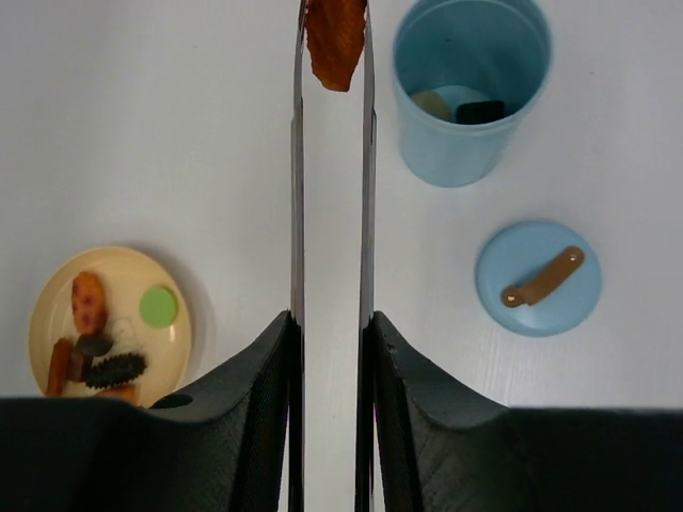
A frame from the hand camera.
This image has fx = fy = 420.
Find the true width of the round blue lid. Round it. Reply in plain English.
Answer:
Approximately 11 cm.
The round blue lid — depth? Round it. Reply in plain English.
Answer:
The depth is 37 cm.
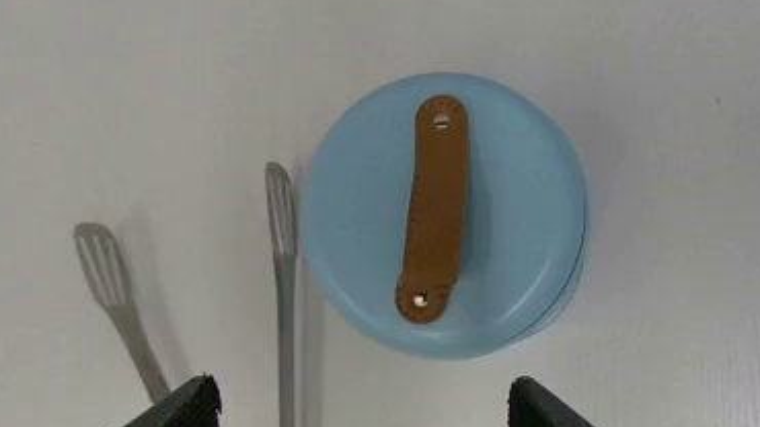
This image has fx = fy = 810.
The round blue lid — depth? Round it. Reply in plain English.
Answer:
The depth is 29 cm.
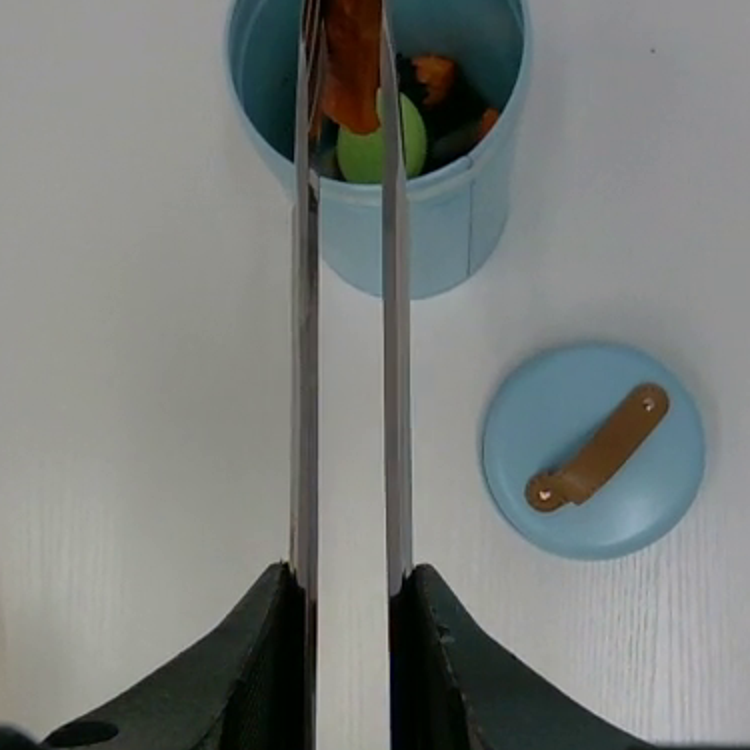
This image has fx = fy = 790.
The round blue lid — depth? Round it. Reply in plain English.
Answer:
The depth is 38 cm.
